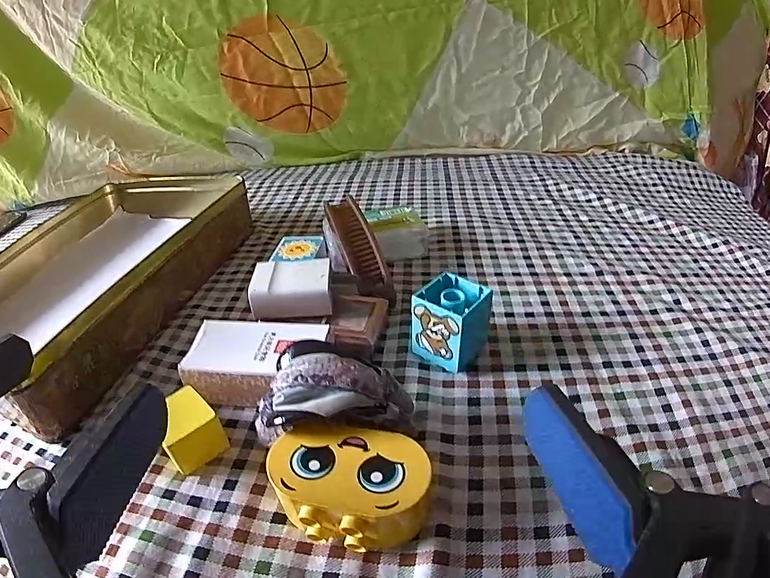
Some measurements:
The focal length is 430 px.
How far is the grey patterned pouch at (332,390) from where the picture was taken (inches)? A rough figure will do. -> It's roughly 6 inches from the lens.
Which is closer to where the photo was taken from, the blue bear block at (449,320) or the yellow cube at (195,429)? -> Going with the yellow cube.
The brown comb at (357,246) or the white charger at (290,288), which one's closer? -> Closer: the white charger
